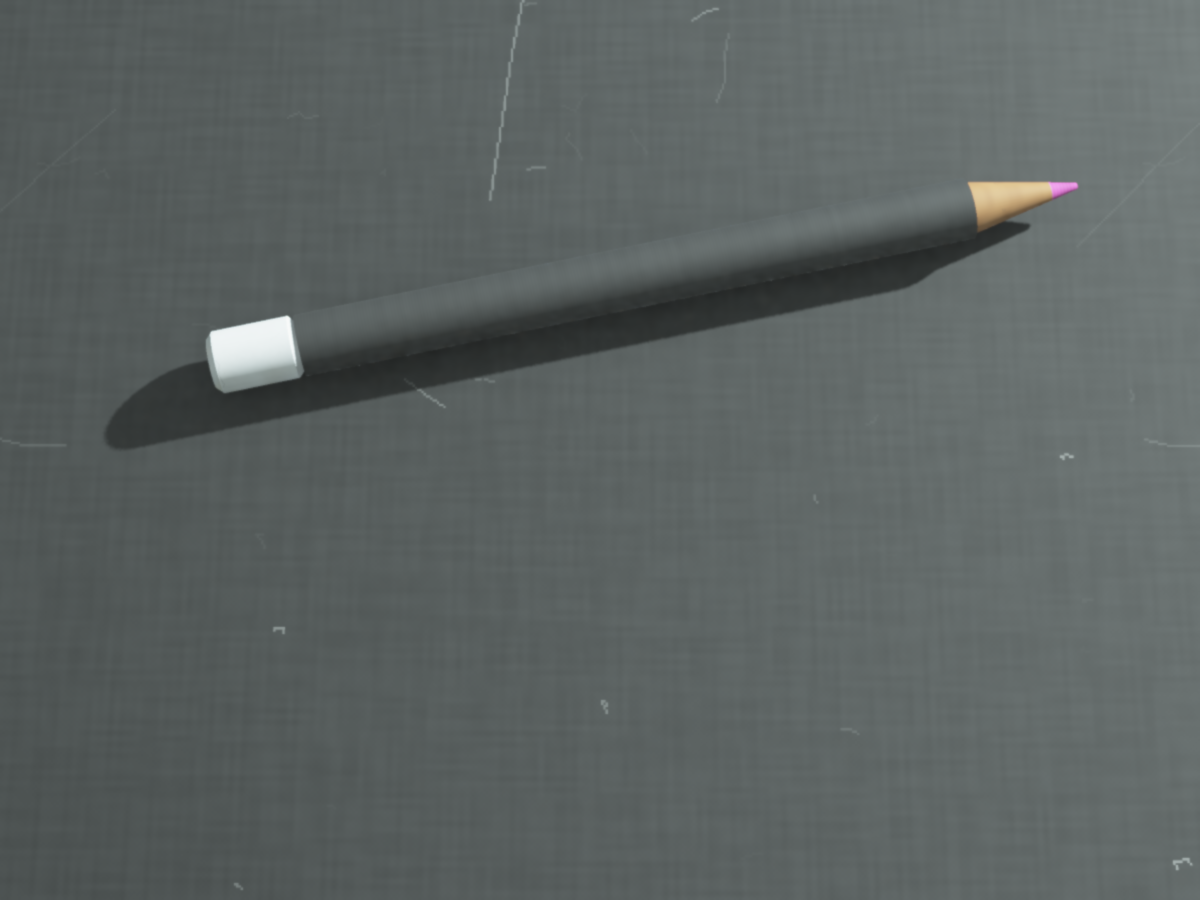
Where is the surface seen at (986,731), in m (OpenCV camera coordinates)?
(0.057, 0.042, 0.329)

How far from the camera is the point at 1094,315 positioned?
34.7 centimetres

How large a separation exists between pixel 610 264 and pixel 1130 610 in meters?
0.094

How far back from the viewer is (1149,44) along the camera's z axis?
360 mm

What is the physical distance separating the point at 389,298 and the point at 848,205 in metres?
0.072

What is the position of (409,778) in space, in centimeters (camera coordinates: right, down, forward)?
(-2.8, 4.8, 32.7)

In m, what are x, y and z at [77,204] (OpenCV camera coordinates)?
(-0.083, -0.039, 0.353)

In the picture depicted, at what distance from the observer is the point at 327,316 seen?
33.8 centimetres

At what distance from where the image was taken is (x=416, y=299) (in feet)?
1.110

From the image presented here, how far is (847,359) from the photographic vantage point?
345 mm

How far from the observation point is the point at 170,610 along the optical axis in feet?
1.098

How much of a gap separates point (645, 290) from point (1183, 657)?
0.320ft

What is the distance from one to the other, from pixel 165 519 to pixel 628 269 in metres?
0.080

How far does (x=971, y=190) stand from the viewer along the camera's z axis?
0.343m

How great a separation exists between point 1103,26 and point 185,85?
0.149 metres

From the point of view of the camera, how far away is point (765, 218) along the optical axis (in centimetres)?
35.2

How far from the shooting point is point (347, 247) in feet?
1.150

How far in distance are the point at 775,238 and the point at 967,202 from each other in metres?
0.030
